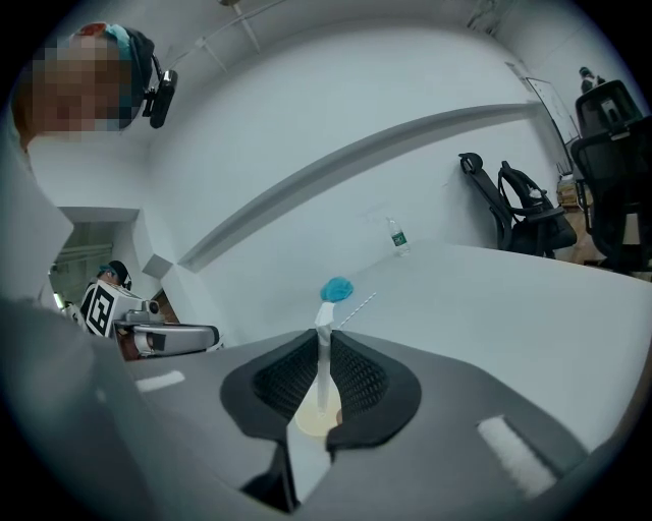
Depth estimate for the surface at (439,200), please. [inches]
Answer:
Around 38.1 in.
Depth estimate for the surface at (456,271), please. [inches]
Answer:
Around 15.2 in.
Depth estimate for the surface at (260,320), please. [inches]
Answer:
Around 47.6 in.
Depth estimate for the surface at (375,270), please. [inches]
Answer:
Around 31.4 in.
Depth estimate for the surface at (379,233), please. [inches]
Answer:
Around 40.8 in.
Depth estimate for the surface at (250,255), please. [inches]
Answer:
Around 44.7 in.
